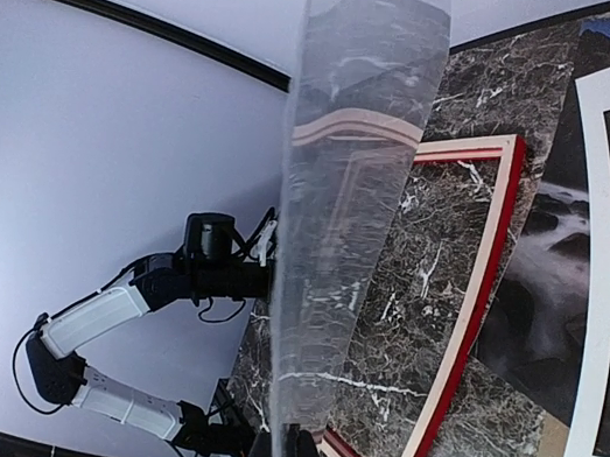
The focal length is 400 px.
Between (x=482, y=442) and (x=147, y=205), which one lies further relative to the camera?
(x=147, y=205)

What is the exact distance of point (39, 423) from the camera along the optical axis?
0.700m

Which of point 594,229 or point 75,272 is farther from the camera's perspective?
point 75,272

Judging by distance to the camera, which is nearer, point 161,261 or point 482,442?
point 482,442

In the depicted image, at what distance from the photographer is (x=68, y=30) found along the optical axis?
0.687 meters

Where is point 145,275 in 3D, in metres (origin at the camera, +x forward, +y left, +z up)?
(0.529, 0.225, -0.066)

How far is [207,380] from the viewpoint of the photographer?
0.879 m

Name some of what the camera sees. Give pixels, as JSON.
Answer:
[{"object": "clear sheet", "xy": [351, 197]}]

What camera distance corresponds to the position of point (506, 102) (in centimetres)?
42.6

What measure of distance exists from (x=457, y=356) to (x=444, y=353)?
3.4 centimetres

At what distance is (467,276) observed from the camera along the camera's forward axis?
410 millimetres

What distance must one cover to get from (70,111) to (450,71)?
0.723 meters

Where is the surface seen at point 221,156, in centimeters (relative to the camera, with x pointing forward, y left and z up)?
(86.5, 18.5, 16.0)

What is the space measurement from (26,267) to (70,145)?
0.274 metres

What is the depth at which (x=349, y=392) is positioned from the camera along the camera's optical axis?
0.509m

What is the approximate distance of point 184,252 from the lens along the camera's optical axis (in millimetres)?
565

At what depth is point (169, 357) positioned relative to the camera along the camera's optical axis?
83.6 cm

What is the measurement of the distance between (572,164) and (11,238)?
93.5 centimetres
